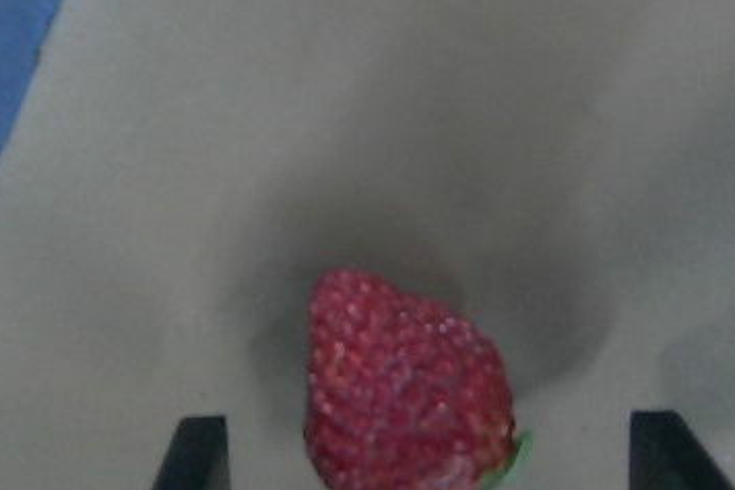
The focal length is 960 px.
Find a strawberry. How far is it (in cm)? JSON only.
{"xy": [407, 410], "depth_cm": 12.8}
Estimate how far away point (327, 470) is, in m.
0.133
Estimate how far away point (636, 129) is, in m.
0.134
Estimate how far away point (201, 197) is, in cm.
14.2
